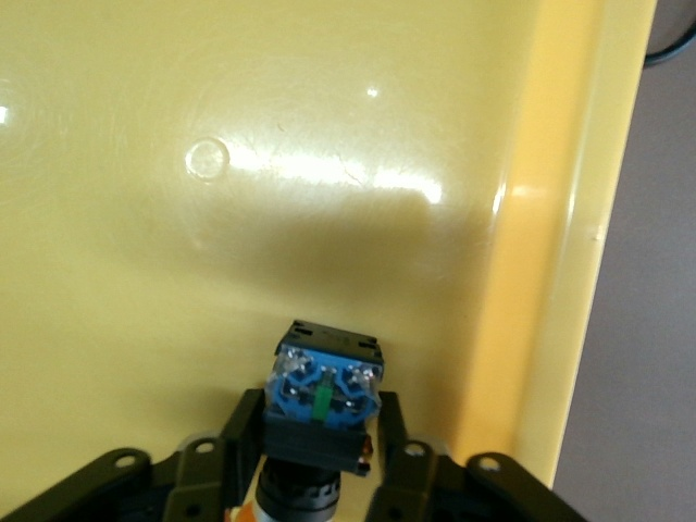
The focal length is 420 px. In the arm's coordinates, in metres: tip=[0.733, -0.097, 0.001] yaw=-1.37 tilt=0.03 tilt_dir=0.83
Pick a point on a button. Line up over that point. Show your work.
Button: at (324, 389)
Where the gripper would land: (322, 416)
Gap right in the picture: about 0.004 m
Gap up in the picture: about 0.025 m
Picture right, in the arm's axes = (cos(yaw), sin(yaw)) = (cos(-1.37), sin(-1.37)) = (0.199, -0.980)
Picture up, in the arm's axes = (-sin(yaw), cos(yaw)) = (0.980, 0.199)
Move = gap right * picture right + gap up * picture up = 0.004 * (0.199, -0.980) + 0.025 * (0.980, 0.199) = (0.025, 0.001) m
Goal = tip + move = (0.733, -0.097) + (0.025, 0.001) = (0.758, -0.096) m
Distance to move = sqrt(0.025^2 + 0.001^2) = 0.025 m
Lined up before the move (within 0.02 m)? 0.025 >= 0.02, so no
